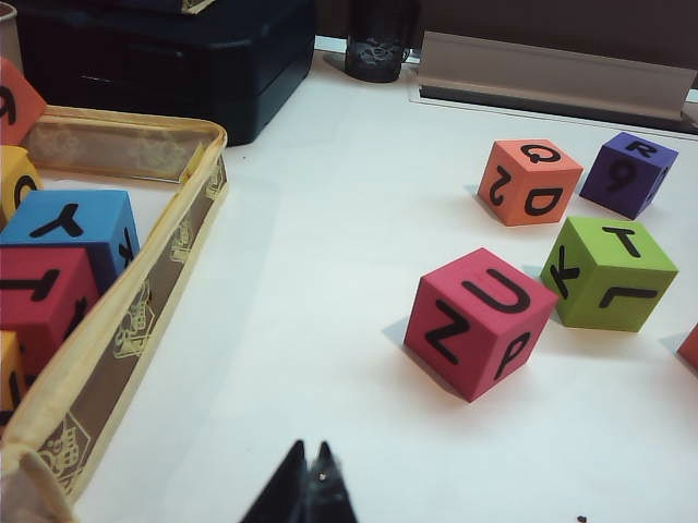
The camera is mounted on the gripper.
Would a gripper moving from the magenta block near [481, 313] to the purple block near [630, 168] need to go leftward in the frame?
no
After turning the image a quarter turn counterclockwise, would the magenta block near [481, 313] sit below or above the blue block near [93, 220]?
above
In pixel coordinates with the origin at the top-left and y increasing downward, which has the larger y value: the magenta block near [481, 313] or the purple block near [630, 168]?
the magenta block
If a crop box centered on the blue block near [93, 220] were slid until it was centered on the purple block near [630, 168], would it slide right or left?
right
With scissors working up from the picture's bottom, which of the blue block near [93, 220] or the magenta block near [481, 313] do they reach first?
the magenta block
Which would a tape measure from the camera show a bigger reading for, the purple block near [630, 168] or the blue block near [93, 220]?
the purple block
